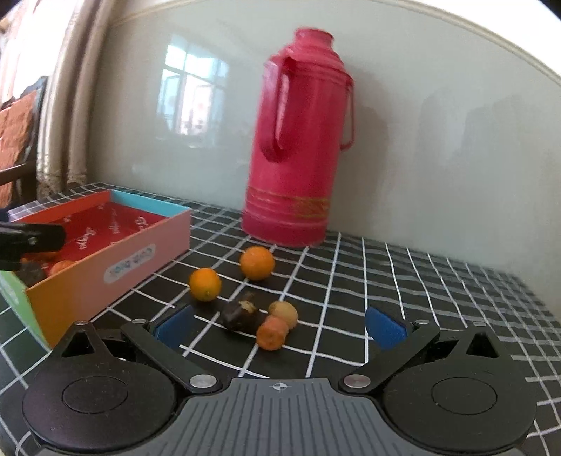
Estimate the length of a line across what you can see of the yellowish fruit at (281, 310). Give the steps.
Real size: about 2.7 cm
Edges: (271, 303), (297, 321)
Size in the image = sqrt((297 - 271)^2 + (321 - 303)^2) = 32 px
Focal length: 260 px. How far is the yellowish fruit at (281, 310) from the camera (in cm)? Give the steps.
Depth = focal length * real size / size in the image = 260 * 2.7 / 32 = 21.9 cm
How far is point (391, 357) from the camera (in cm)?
6.5
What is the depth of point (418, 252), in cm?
47.1
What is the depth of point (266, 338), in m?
0.194
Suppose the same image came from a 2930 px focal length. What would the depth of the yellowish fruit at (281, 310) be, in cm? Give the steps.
Depth = focal length * real size / size in the image = 2930 * 2.7 / 32 = 247.2 cm
